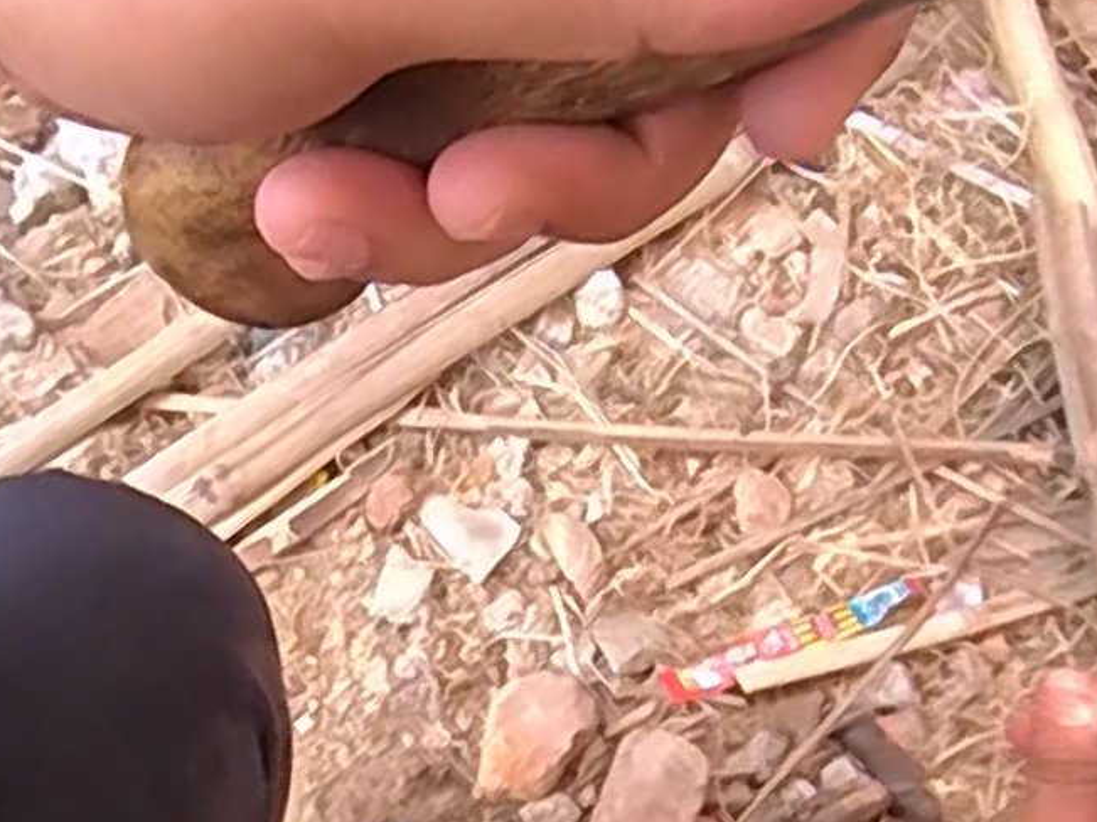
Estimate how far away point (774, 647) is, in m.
0.786
